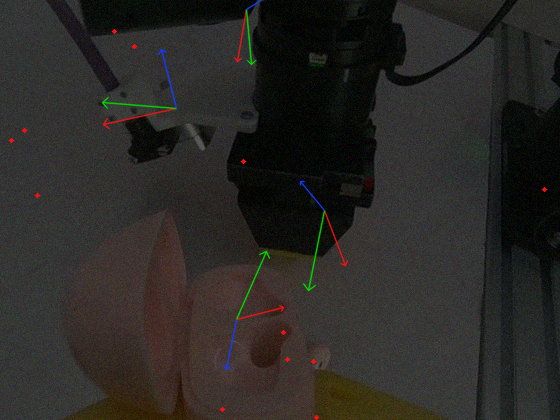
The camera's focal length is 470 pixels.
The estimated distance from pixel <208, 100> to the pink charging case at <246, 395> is 180 millimetres.
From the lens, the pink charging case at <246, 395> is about 65 millimetres away.
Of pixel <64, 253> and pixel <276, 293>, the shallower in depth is pixel <276, 293>.
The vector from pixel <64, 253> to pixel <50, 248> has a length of 8 millimetres.
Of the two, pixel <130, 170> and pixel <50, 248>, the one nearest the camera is pixel <50, 248>.
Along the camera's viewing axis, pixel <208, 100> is 224 millimetres out.
